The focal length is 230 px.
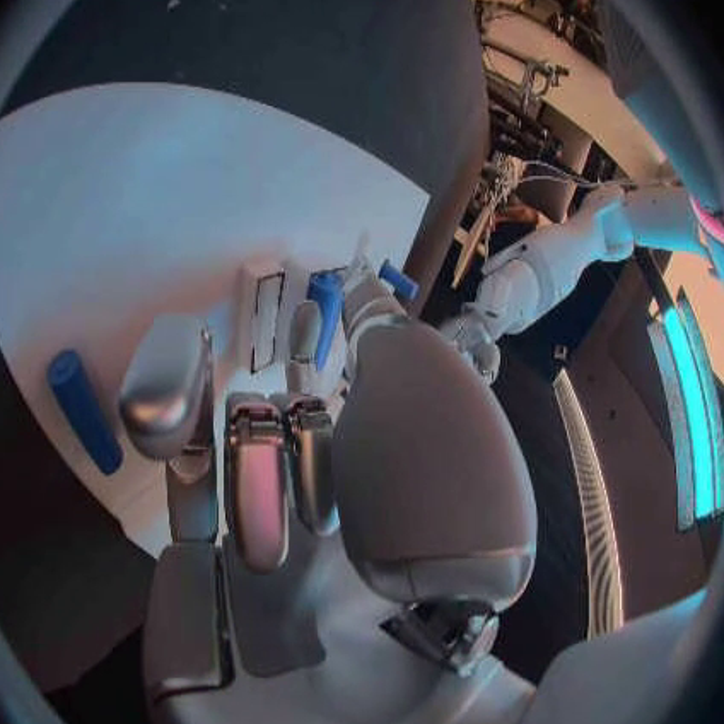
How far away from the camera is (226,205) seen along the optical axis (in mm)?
80

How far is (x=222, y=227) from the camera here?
84 mm

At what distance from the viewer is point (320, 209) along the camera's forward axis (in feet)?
0.439

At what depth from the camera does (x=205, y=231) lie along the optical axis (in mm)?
78

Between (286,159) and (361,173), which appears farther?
(361,173)

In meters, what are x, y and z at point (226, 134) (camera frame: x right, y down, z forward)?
(-0.052, -0.073, 0.063)

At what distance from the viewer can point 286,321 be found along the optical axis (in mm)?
141

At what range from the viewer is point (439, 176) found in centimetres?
29.0

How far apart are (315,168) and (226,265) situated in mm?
67

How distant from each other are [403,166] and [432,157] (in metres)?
0.085

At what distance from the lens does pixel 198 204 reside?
0.226ft

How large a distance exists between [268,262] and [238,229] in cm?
2.9

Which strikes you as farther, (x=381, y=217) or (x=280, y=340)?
(x=381, y=217)

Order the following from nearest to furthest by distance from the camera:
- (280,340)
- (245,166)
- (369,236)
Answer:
(245,166), (280,340), (369,236)

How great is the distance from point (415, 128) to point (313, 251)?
151 millimetres

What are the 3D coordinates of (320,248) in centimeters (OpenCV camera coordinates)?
(-2.9, -6.5, 15.3)

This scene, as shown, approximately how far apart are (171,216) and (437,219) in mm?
425

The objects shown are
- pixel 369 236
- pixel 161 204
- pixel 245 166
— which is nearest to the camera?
pixel 161 204

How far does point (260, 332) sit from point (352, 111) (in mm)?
126

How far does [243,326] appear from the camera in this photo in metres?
0.123

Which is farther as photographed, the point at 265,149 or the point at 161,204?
the point at 265,149

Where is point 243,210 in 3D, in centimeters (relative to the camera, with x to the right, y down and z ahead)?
(-5.4, -5.7, 8.9)

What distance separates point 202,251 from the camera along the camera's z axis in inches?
3.18
